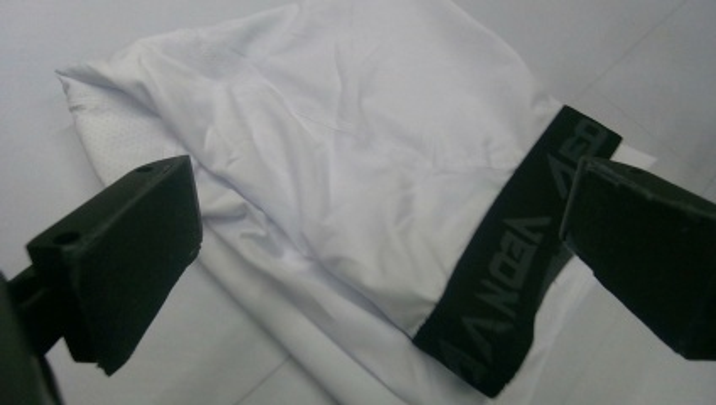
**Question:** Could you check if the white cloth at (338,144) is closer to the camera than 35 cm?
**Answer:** yes

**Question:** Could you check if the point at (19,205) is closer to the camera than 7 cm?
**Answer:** no

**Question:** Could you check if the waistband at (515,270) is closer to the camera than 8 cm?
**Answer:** no

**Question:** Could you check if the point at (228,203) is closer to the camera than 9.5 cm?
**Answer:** no

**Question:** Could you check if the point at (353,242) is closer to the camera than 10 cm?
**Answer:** no

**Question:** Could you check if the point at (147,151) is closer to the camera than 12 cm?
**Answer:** no

